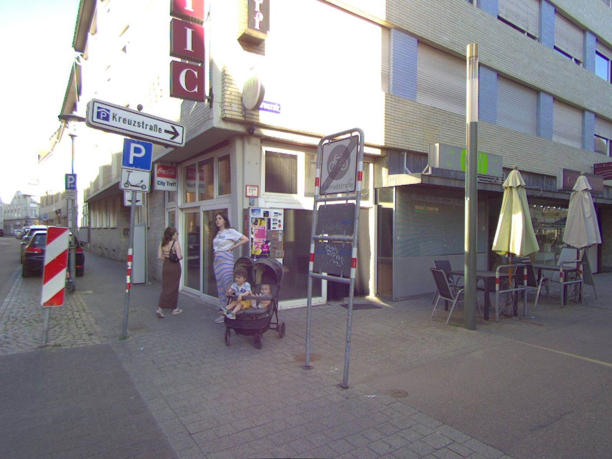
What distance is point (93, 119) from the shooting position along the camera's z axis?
16.7ft

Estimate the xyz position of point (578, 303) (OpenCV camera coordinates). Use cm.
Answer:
(585, 152, 833)

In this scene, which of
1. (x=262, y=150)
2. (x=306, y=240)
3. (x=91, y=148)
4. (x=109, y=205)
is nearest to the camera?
(x=306, y=240)

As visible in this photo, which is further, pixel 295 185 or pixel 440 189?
pixel 440 189

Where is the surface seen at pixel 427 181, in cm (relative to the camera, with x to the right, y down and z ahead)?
(250, -96, 789)

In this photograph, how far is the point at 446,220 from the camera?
31.4 ft

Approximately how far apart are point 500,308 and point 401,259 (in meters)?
2.12

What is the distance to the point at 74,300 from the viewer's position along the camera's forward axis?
805cm

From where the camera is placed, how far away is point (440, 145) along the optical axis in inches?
322

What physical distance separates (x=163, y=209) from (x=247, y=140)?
15.0 ft

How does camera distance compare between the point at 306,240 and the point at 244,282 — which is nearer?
the point at 306,240

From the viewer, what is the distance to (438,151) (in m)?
8.08

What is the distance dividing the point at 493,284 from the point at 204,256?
560 cm

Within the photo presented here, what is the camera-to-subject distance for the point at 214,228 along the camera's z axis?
20.2 ft

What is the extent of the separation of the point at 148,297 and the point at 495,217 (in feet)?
23.7

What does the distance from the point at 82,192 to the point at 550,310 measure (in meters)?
24.3

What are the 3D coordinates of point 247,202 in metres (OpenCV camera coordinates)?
(-1.04, -0.47, 6.64)

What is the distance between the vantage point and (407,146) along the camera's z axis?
8.59 metres

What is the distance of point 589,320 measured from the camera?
22.2 feet

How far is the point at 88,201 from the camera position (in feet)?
75.2

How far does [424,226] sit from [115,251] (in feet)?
47.8

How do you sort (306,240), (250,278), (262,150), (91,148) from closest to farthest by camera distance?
(306,240), (250,278), (262,150), (91,148)
